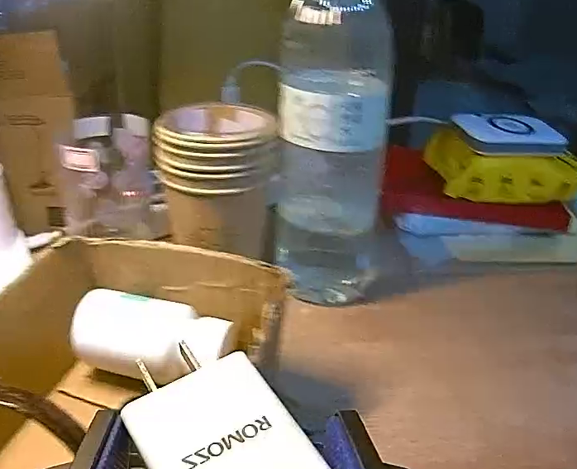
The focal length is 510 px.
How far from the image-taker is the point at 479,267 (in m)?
0.383

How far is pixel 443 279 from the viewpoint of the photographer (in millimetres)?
367

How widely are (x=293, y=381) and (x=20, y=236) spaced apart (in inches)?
9.34

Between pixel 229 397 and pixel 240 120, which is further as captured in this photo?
pixel 240 120

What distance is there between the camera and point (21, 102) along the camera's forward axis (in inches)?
12.73

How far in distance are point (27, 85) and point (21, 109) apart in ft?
0.072

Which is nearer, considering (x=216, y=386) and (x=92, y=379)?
(x=216, y=386)

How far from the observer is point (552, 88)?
580mm

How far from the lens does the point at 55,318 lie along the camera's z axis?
0.244 meters

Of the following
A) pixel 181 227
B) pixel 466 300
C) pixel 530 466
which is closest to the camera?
pixel 530 466

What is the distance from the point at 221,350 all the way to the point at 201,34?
0.989 ft

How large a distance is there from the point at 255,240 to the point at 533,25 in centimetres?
47.2

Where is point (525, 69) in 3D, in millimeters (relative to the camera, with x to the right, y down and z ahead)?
(297, -208, 564)

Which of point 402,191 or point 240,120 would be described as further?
point 402,191

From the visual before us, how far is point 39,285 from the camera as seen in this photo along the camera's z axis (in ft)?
0.765

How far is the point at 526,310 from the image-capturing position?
13.38 inches

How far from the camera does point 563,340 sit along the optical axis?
0.313 m

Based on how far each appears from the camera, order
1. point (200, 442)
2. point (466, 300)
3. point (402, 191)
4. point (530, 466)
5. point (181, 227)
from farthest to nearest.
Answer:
point (402, 191)
point (466, 300)
point (181, 227)
point (530, 466)
point (200, 442)

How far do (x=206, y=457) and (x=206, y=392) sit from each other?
0.017m

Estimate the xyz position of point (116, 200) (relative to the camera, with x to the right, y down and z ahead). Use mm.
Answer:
(-105, -22, 300)

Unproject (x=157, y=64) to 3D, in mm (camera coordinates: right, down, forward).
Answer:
(-117, -160, 443)

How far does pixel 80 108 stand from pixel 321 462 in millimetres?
319

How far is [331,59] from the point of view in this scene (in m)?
0.256
